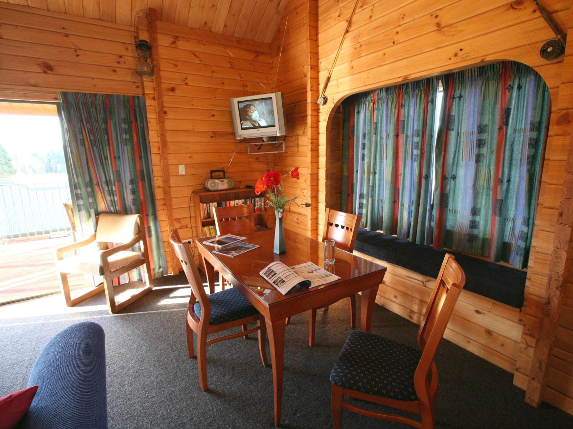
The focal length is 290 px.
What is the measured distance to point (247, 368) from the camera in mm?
1982

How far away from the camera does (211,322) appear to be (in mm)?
1727

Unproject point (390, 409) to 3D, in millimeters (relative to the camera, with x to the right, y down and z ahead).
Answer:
(581, 1096, 1628)

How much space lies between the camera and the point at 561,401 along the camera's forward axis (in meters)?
1.62

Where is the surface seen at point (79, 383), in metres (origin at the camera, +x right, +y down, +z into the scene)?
(-0.72, 0.59, 1.01)

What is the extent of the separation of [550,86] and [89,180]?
379 cm

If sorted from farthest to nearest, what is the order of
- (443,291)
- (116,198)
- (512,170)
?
(116,198) > (512,170) > (443,291)

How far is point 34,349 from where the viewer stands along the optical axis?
2.26 m

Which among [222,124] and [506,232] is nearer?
[506,232]

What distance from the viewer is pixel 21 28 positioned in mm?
2645

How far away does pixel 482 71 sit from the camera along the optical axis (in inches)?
83.0

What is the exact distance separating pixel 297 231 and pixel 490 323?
7.24 ft

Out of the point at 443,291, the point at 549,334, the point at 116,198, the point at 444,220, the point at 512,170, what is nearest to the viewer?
the point at 443,291

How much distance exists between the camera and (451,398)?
1712mm

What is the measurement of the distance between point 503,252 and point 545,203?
27.1 inches

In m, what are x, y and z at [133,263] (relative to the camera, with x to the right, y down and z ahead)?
(-1.58, 0.51, 3.02)

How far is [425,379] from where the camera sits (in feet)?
3.86

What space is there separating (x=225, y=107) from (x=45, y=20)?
182 cm

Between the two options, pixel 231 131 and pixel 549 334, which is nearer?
pixel 549 334

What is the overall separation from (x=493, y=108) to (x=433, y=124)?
460mm

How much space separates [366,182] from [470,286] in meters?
1.48

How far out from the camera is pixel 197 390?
1.81m

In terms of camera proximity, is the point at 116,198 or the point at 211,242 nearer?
the point at 211,242
